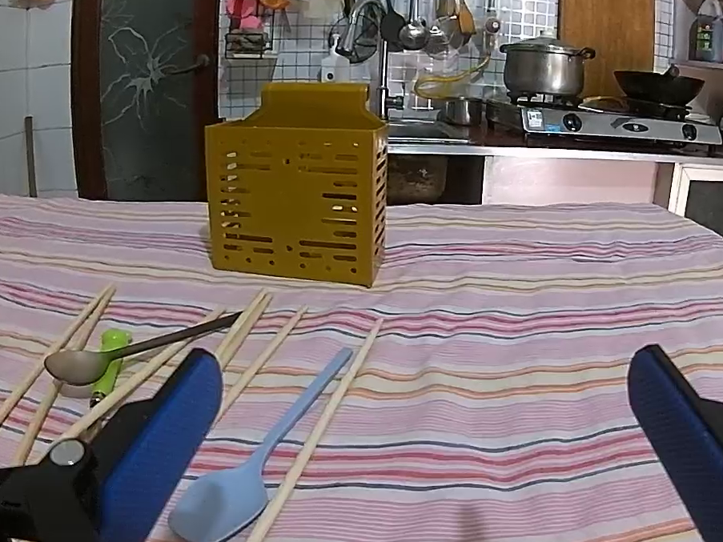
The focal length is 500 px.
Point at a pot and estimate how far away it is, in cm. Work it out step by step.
Pixel: (542, 63)
Edges: (505, 65), (584, 67)
Apparent size = √((584 − 505)² + (67 − 65)²) = 79 px
Physical size ≈ 23.3 cm
Depth = focal length × physical size / apparent size = 500 × 23.3 / 79 = 147.5 cm
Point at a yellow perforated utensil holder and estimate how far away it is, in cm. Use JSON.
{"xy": [298, 172], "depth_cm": 39.7}
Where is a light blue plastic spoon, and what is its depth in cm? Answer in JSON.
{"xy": [222, 500], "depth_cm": 17.4}
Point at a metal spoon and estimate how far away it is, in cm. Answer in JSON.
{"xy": [75, 367], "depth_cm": 22.1}
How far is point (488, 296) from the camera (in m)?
0.387
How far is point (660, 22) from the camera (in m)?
1.773
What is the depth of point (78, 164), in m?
1.604
